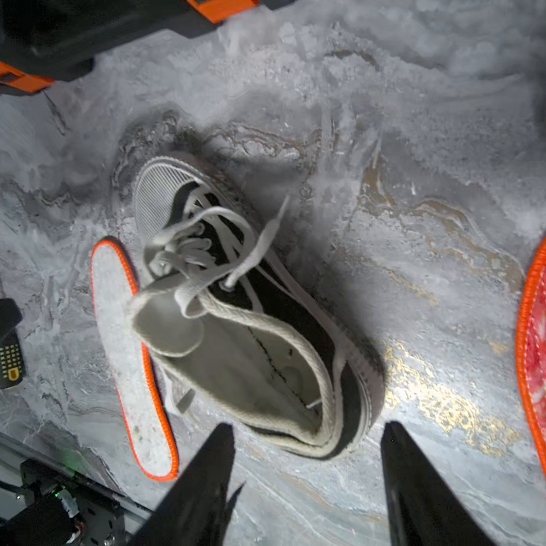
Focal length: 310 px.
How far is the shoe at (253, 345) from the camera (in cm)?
20.0
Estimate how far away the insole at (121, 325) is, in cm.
31.0
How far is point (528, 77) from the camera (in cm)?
16.9
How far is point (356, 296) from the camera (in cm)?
22.1
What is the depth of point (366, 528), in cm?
24.2
